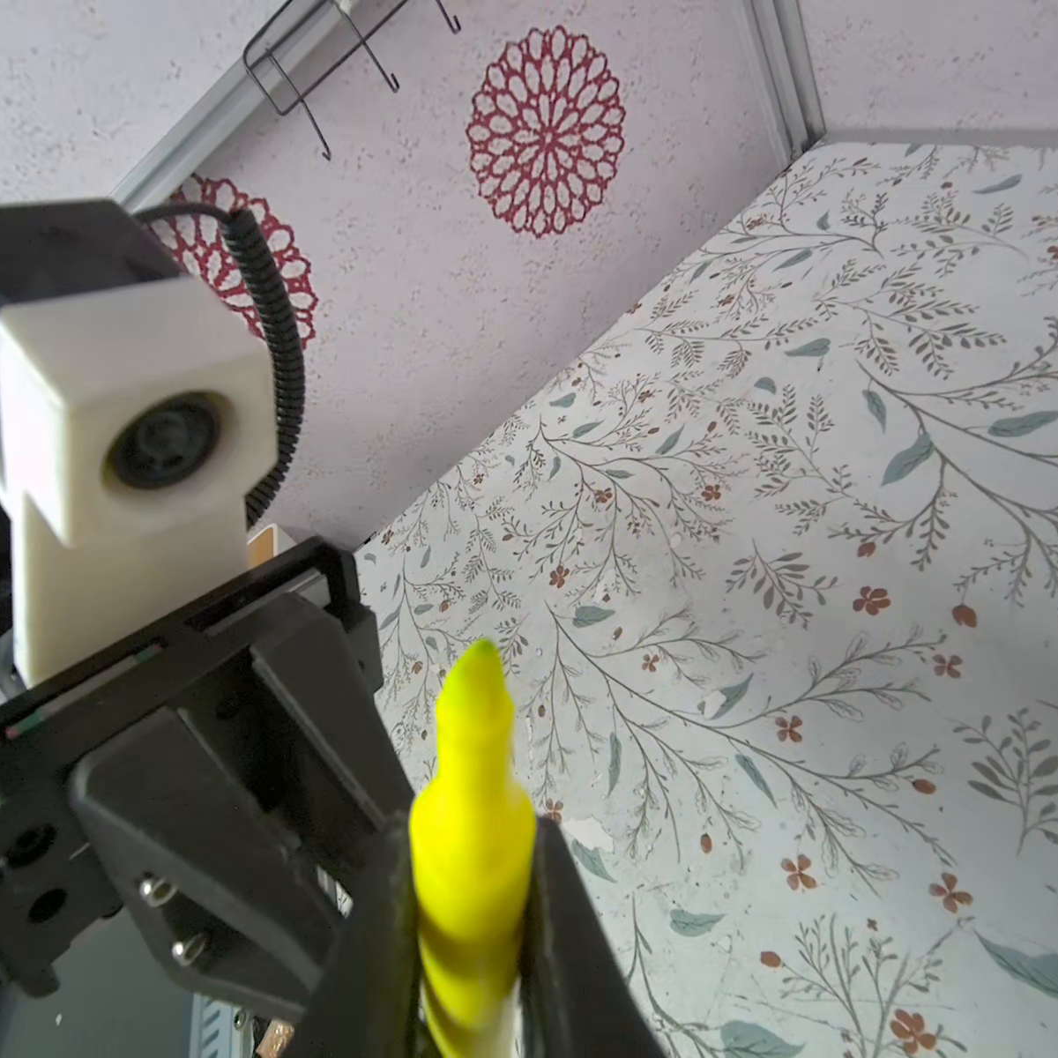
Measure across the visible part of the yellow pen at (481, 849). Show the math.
Real span ≈ 1.5 cm
Edges: (411, 849), (532, 849)
Span in the image = 532 − 411 = 121 px
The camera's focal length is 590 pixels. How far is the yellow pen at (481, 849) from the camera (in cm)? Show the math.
Depth = focal length × real span / span in the image = 590 × 1.5 / 121 = 7.3 cm
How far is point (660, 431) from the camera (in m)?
0.50
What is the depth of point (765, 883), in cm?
27.5
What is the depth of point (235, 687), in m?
0.13
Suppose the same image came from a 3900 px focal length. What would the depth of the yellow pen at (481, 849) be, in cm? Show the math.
Depth = focal length × real span / span in the image = 3900 × 1.5 / 121 = 48.3 cm
